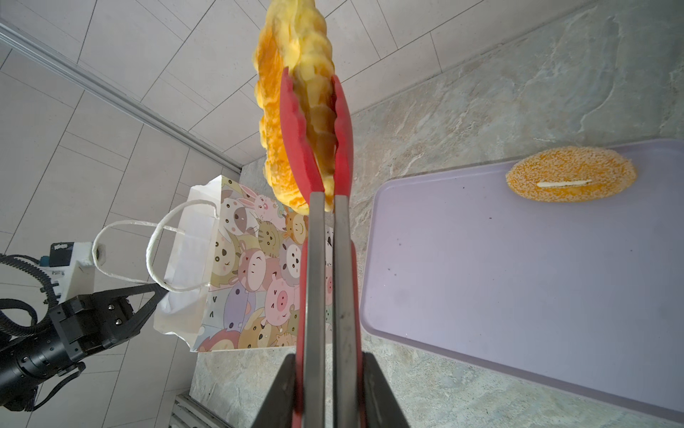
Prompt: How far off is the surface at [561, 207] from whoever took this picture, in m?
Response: 0.307 metres

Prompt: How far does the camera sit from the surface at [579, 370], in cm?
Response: 25.9 centimetres

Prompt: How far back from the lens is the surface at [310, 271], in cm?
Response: 9.5 centimetres

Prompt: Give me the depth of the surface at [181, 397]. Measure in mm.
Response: 706 millimetres

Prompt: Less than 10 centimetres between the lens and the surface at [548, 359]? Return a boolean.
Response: false

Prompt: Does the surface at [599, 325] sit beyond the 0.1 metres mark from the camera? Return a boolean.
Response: true

